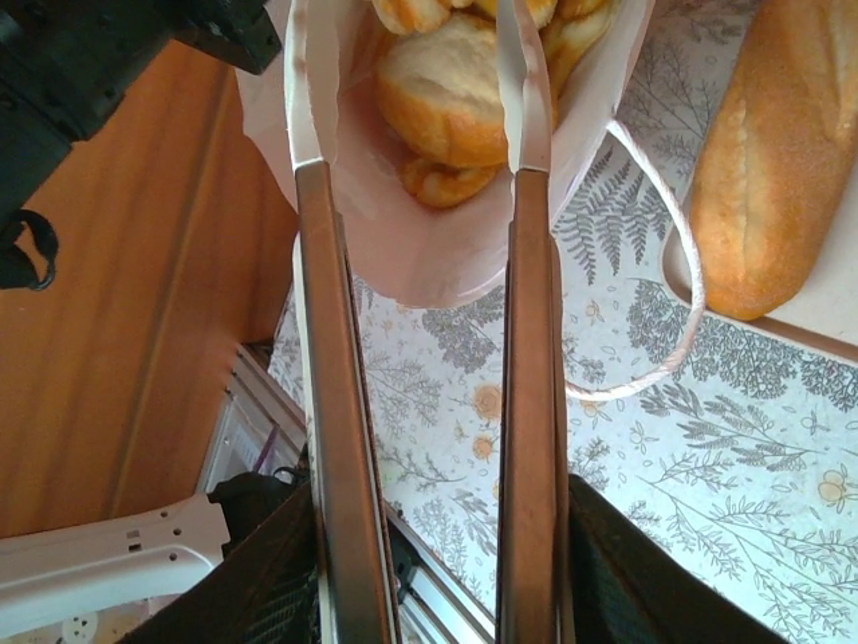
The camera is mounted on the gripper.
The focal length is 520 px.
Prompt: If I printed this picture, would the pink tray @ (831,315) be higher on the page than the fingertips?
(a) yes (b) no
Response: a

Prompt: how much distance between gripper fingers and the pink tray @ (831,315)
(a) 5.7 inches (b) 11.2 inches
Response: b

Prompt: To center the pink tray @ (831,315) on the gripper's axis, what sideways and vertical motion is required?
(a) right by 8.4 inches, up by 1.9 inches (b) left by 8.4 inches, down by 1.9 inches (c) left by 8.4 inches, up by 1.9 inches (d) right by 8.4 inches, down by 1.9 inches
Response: d

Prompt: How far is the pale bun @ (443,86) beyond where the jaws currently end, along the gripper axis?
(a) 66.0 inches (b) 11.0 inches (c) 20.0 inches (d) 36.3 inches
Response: b

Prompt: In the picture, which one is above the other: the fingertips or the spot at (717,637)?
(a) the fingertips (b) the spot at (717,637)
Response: a

